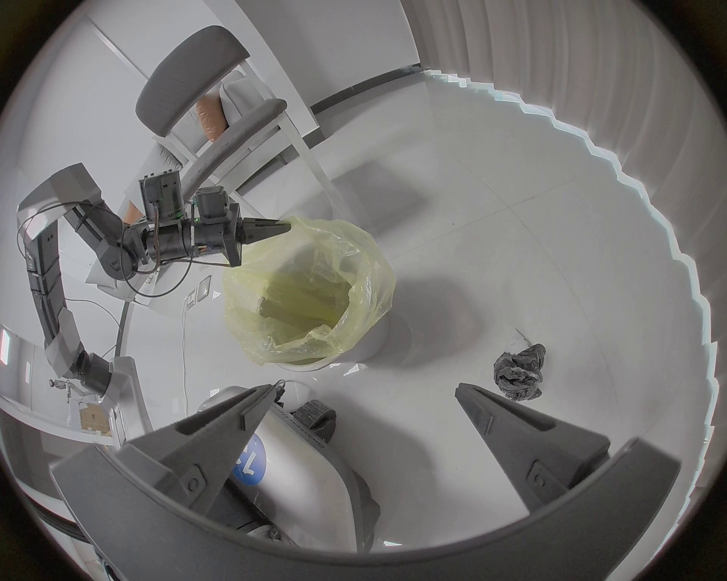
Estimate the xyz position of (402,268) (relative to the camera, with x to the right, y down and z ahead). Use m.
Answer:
(0.109, -0.060, 0.530)

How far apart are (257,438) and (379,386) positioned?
0.944ft

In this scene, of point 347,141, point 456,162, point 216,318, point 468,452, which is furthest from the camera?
point 347,141

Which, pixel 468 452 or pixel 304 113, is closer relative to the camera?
pixel 468 452

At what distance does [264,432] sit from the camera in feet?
0.841

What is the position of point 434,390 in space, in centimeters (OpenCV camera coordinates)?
(16.2, 22.3, 39.7)

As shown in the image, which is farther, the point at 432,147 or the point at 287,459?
the point at 432,147

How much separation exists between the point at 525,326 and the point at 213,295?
4.059ft

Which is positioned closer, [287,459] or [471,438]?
[287,459]

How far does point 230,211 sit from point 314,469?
388 millimetres

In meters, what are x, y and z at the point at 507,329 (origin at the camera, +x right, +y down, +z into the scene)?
(0.328, 0.087, 0.379)

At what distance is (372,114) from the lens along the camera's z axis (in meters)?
1.001

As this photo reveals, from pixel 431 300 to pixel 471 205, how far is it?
327 mm

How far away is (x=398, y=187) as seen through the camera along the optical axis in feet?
2.140

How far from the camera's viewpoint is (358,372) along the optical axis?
0.473m

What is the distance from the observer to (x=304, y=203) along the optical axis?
826 millimetres

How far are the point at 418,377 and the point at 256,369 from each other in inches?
20.74

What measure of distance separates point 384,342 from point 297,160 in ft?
3.988

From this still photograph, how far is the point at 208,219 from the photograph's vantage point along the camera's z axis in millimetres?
202

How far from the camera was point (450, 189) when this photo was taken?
0.568 m

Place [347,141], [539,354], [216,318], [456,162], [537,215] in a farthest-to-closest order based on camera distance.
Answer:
[347,141], [216,318], [456,162], [537,215], [539,354]

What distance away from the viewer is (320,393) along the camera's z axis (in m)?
0.486

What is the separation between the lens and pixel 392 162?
28.47 inches
